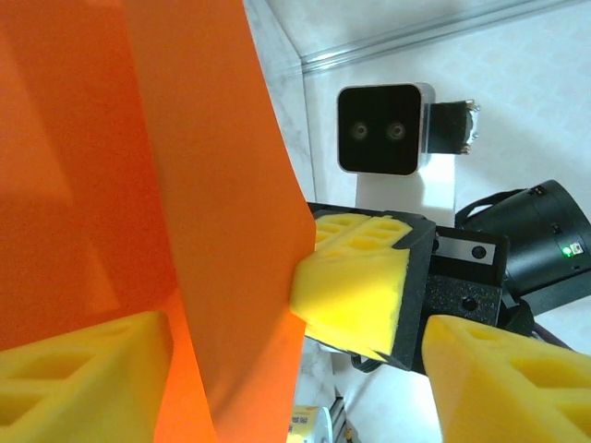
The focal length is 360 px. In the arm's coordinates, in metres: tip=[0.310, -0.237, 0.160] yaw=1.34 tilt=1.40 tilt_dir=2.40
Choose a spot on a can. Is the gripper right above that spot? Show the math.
Can: at (310, 426)
Where the gripper would land: (247, 335)
Error right in the image ≈ 0.313 m
Error up in the image ≈ -0.022 m
Image right, in the arm's axes = (cos(yaw), sin(yaw)) = (cos(1.34), sin(1.34)) = (0.229, 0.973)
Image up, in the arm's axes = (-sin(yaw), cos(yaw)) = (-0.973, 0.229)
Move = error right × image right + error up × image up = 0.313 × (0.229, 0.973) + (-0.022) × (-0.973, 0.229) = (0.093, 0.300) m
New position = tip + move = (0.310, -0.237) + (0.093, 0.300) = (0.403, 0.063) m
Length of the move = √(0.093² + 0.300²) = 0.314 m
Lined up (within 0.02 m)? 0.314 ≥ 0.02, so no
